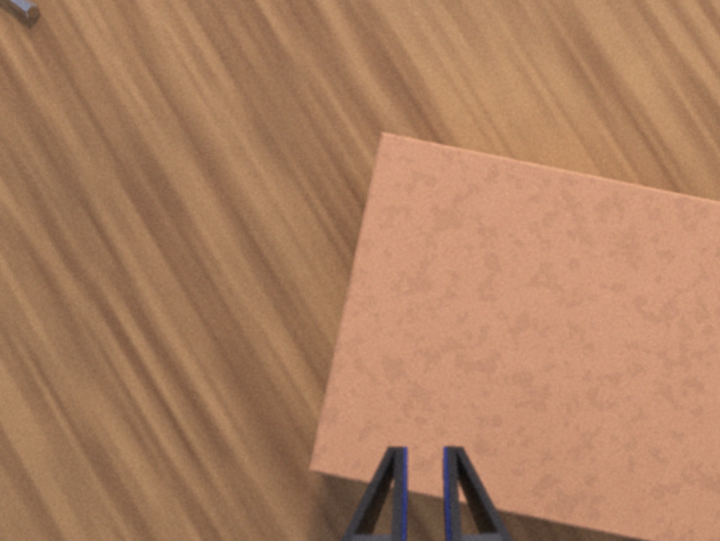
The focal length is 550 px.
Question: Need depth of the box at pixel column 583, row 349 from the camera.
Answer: 13.1 centimeters

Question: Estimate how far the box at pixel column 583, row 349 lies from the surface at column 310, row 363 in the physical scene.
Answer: 8.2 centimeters

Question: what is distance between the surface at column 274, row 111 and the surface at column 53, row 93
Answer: 7.0 centimeters

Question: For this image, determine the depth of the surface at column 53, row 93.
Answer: 18.8 centimeters

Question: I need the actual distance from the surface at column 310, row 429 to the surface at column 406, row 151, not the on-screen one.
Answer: 8.9 centimeters

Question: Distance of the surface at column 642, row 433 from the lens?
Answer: 12.8 centimeters

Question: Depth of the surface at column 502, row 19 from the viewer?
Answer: 17.4 centimeters

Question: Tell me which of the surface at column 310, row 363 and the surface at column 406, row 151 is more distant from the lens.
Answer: the surface at column 310, row 363

